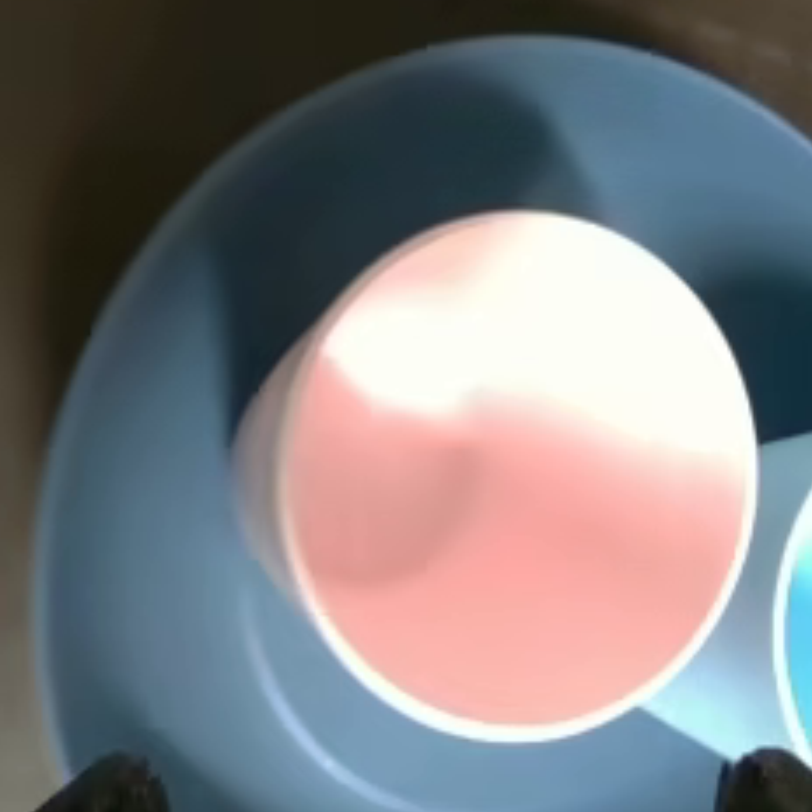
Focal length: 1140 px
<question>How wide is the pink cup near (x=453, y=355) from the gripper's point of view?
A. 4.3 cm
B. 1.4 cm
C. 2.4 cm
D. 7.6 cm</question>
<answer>D.</answer>
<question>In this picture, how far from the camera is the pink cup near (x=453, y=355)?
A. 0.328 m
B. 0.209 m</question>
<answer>B.</answer>
